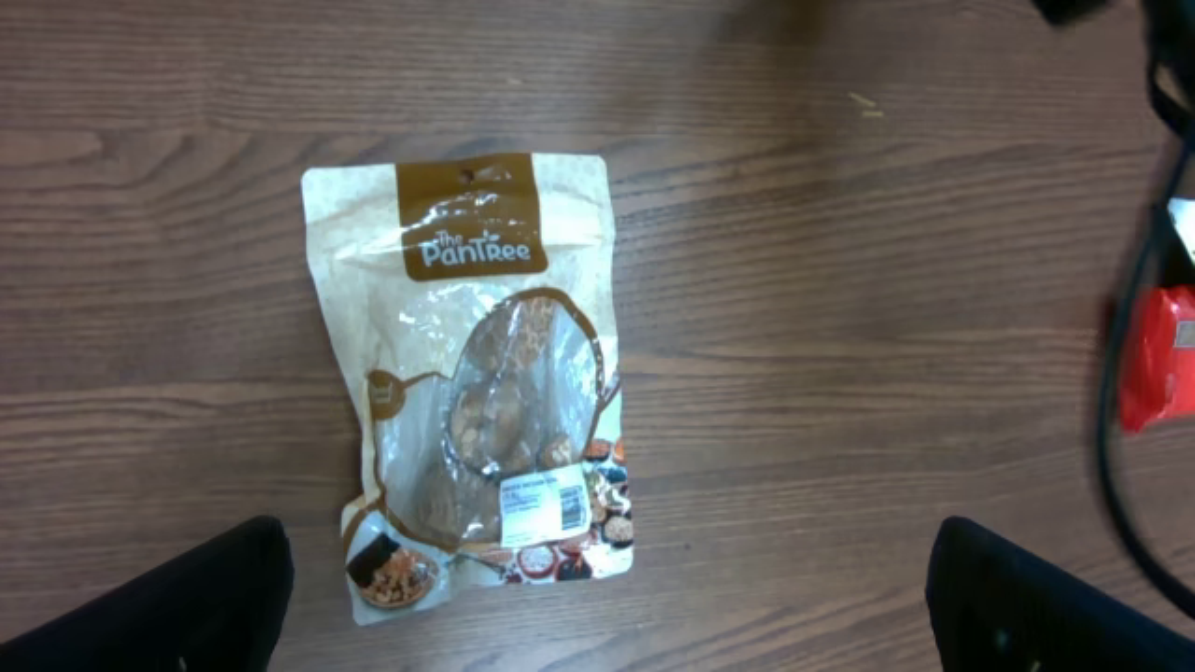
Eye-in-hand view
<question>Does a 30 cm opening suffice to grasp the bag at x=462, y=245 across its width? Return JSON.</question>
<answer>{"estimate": true}</answer>
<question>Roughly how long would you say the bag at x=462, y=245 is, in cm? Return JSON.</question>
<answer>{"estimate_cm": 21.4}</answer>
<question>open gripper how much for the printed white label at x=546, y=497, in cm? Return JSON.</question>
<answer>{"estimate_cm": 4.6}</answer>
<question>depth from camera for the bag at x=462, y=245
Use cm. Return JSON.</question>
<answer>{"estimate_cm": 29.6}</answer>
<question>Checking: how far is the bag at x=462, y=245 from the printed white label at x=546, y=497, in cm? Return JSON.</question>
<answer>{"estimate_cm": 13.4}</answer>
